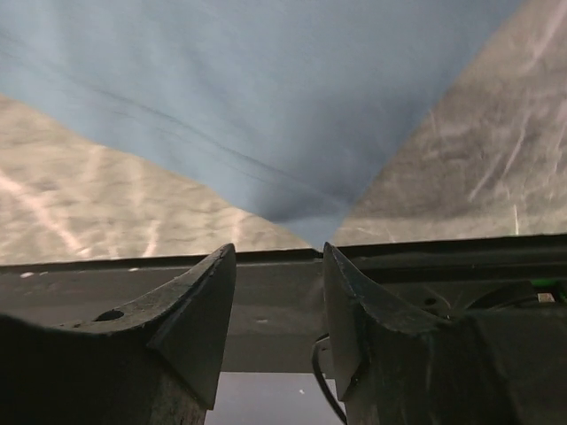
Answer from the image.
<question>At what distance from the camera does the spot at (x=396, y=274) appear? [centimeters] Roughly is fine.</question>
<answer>18cm</answer>
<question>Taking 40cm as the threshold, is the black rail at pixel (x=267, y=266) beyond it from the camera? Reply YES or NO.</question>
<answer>NO</answer>
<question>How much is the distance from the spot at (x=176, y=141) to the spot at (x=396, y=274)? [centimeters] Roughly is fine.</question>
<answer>13cm</answer>
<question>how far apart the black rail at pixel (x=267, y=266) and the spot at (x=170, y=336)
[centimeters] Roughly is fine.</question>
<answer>12cm</answer>
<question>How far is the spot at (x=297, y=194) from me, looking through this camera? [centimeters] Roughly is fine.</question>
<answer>16cm</answer>
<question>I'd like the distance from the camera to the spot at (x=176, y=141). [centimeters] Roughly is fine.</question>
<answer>15cm</answer>
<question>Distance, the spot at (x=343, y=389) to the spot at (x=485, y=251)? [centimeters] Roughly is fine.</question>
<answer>11cm</answer>
